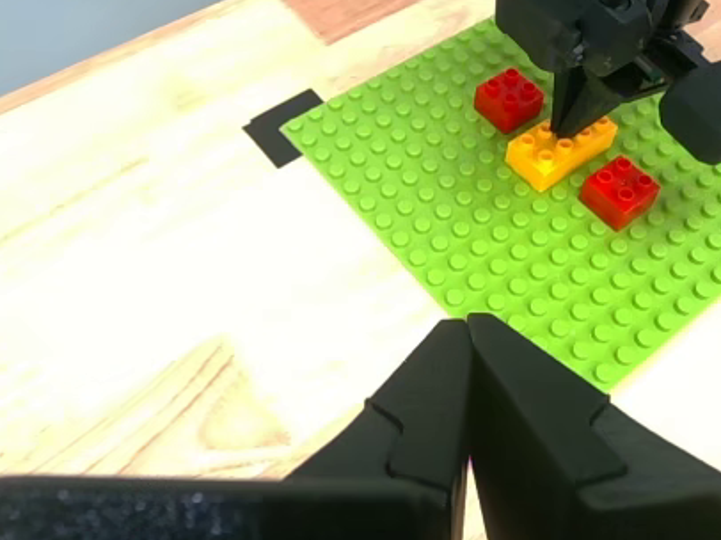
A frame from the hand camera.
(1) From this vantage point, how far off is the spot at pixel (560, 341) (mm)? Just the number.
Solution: 361
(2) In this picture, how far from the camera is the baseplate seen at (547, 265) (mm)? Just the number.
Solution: 387
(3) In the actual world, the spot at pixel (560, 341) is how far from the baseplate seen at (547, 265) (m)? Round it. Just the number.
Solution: 0.05
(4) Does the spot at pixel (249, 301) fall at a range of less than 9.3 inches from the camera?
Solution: No
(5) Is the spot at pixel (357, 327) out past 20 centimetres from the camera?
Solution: Yes
